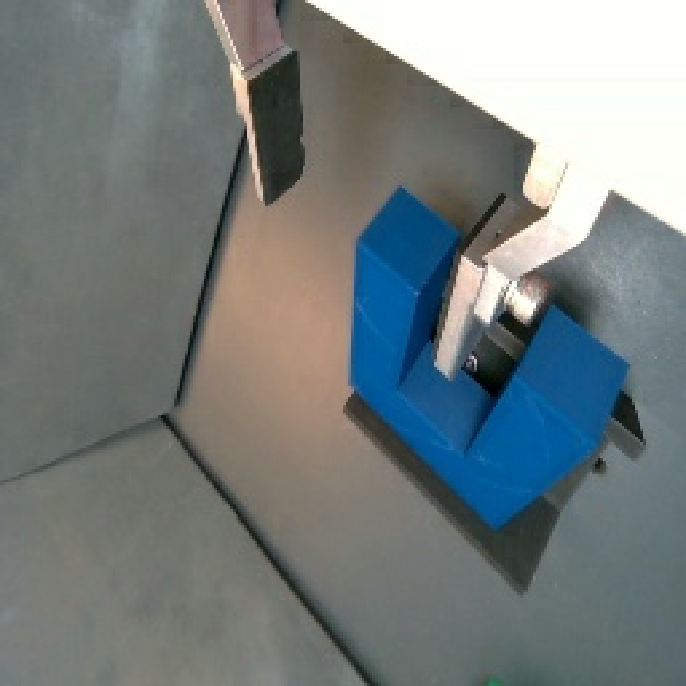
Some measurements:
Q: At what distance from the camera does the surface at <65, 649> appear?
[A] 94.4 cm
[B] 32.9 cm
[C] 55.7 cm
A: [B] 32.9 cm
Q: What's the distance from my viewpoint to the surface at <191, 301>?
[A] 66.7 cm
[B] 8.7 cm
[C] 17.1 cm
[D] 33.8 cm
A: [D] 33.8 cm
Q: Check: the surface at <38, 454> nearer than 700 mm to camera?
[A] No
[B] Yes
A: [B] Yes
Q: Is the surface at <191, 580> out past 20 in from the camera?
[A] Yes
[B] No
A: [B] No
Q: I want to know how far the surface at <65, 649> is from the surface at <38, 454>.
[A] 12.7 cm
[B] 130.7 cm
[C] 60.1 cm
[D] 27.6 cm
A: [A] 12.7 cm
